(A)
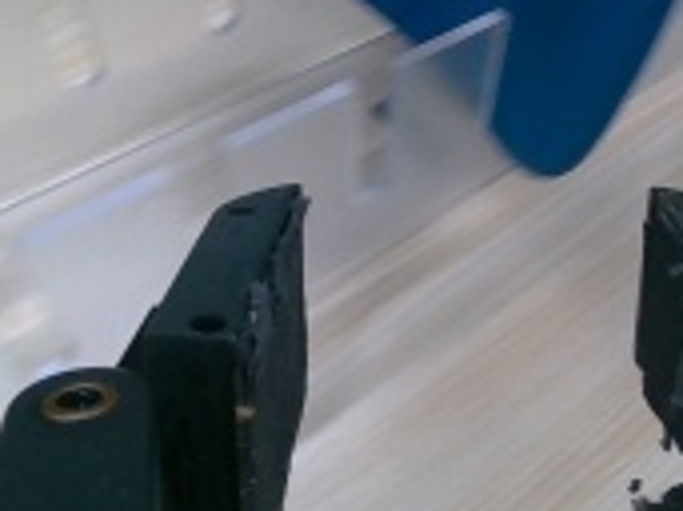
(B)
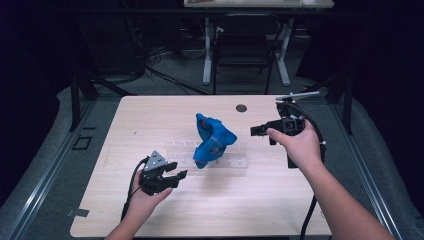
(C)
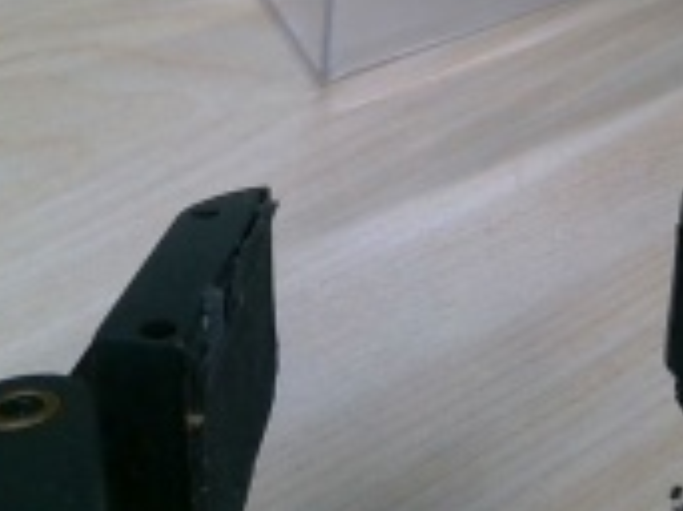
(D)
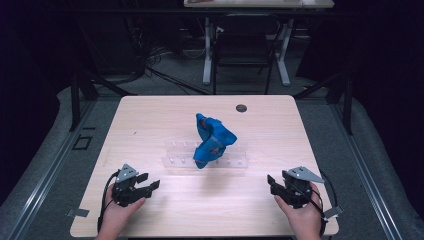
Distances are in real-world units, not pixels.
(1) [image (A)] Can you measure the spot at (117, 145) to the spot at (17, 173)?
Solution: 2.6 cm
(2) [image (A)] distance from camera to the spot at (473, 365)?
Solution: 20.9 cm
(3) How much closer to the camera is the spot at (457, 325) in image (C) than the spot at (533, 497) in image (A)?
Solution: 3.4 cm
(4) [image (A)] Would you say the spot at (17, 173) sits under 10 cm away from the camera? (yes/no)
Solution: no
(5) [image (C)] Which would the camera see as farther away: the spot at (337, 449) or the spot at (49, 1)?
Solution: the spot at (49, 1)
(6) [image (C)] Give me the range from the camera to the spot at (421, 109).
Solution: 18.2 cm
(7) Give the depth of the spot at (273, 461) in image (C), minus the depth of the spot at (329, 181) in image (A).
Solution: -4.1 cm
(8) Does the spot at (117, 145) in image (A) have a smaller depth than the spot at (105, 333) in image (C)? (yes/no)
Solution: no
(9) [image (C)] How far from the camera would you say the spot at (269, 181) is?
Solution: 17.1 cm
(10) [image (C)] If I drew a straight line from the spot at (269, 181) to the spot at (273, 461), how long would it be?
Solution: 5.5 cm
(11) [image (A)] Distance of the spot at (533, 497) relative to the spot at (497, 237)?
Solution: 7.0 cm
